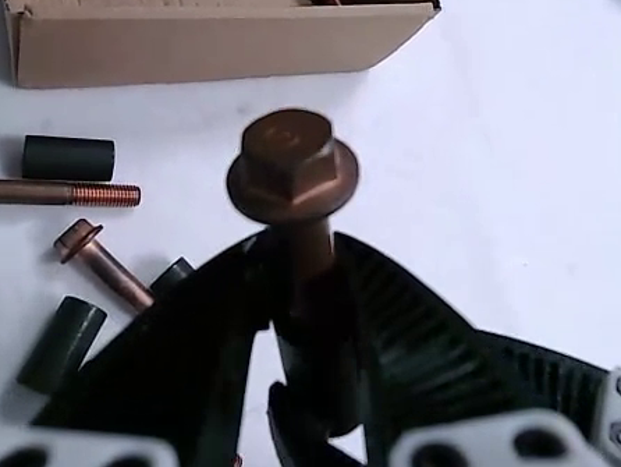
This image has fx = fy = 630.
> Find the distance between the loose sleeve at 68,158 and the camera.
a. 25.4 centimeters b. 53.8 centimeters
a. 25.4 centimeters
> How wide must the gripper open to fit around the loose sleeve at 68,158?
a. 1.7 centimeters b. 3.0 centimeters
a. 1.7 centimeters
> What distance is the long bolt at 35,191 from the camera at?
a. 53.9 centimeters b. 116.8 centimeters c. 24.8 centimeters
c. 24.8 centimeters
> What's the as-the-crow-flies distance from the upright copper bolt at 294,172 to the loose sleeve at 68,158?
a. 115.3 centimeters b. 61.9 centimeters c. 17.9 centimeters d. 33.3 centimeters
c. 17.9 centimeters
